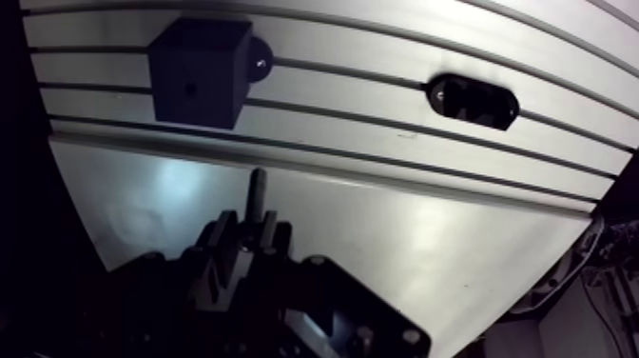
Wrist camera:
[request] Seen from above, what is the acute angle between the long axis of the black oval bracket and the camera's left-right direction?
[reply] Approximately 3 deg.
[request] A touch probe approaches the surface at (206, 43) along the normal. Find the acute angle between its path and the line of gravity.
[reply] Approximately 85 deg.
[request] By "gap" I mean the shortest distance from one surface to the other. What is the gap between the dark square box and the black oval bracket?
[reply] Approximately 163mm.
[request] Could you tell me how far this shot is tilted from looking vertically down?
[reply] Approximately 40 deg.
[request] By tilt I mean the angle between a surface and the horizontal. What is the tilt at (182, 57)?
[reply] Approximately 2 deg.
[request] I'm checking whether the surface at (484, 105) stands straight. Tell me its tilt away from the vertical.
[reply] Approximately 25 deg.
